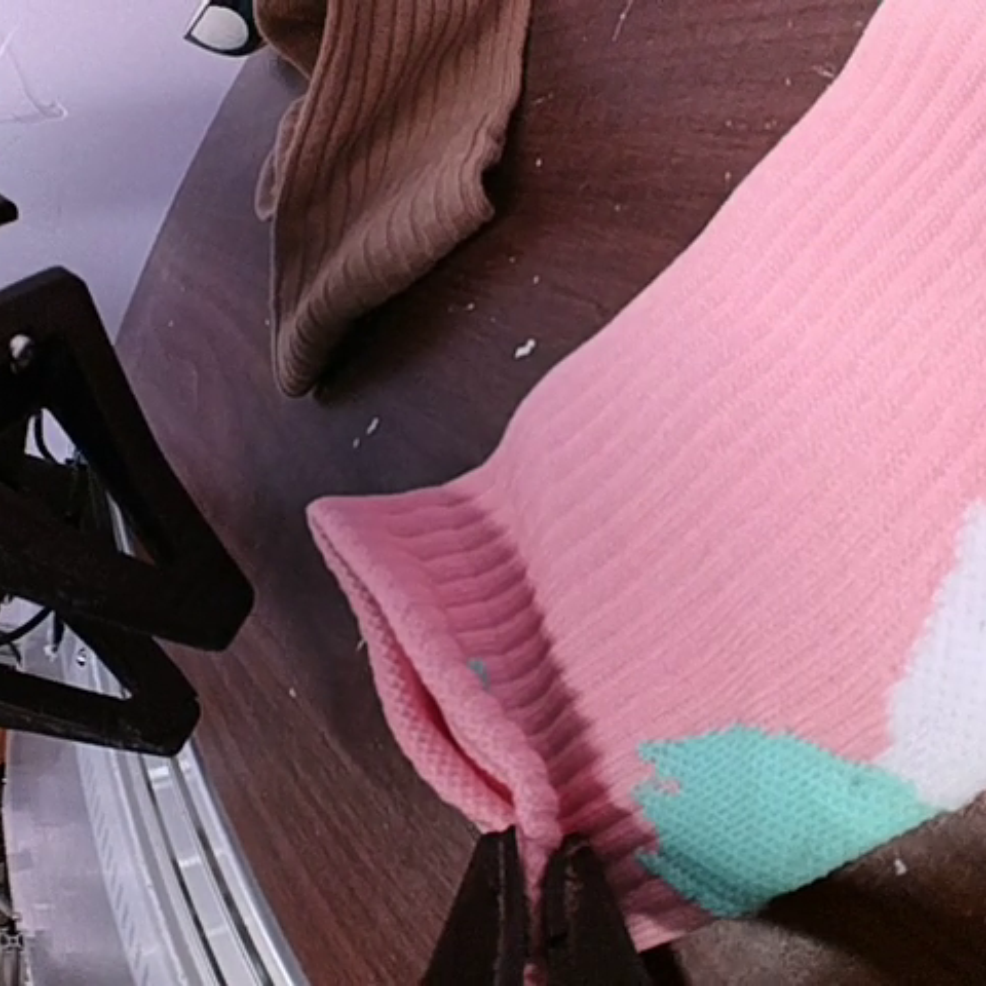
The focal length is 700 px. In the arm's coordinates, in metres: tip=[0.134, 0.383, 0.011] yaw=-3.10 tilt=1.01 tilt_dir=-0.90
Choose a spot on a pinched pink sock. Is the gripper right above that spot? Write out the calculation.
Pinched pink sock: pixel (814, 545)
Where the gripper would land: (539, 861)
Gap right in the picture ≈ 0.046 m
Gap up in the picture ≈ 0.039 m
Picture right, in the arm's axes = (cos(yaw), sin(yaw)) = (cos(-3.10), sin(-3.10)) = (-0.999, -0.042)
Picture up, in the arm's axes = (-sin(yaw), cos(yaw)) = (0.042, -0.999)
Move = gap right * picture right + gap up * picture up = 0.046 * (-0.999, -0.042) + 0.039 * (0.042, -0.999) = (-0.044, -0.041) m
New position = tip + move = (0.134, 0.383) + (-0.044, -0.041) = (0.090, 0.342) m
Length of the move = sqrt((-0.044)^2 + (-0.041)^2) = 0.060 m
Lined up (within 0.02 m)? 0.060 >= 0.02, so no
